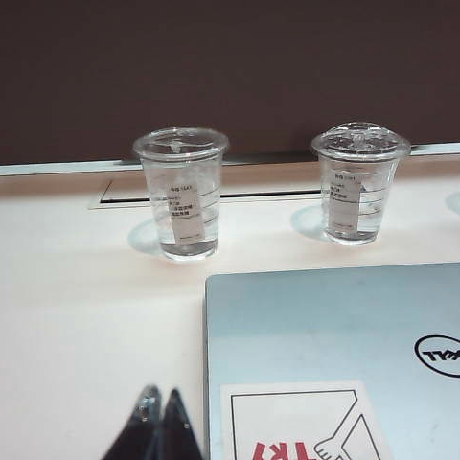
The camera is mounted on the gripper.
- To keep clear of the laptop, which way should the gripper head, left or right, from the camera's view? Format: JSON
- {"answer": "left"}
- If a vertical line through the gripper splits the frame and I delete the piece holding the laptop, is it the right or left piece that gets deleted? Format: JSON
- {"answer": "right"}
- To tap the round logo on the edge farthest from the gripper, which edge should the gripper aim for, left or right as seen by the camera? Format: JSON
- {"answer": "right"}
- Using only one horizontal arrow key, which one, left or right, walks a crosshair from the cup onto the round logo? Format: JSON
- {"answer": "right"}
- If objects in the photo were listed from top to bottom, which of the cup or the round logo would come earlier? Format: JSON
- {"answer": "the cup"}
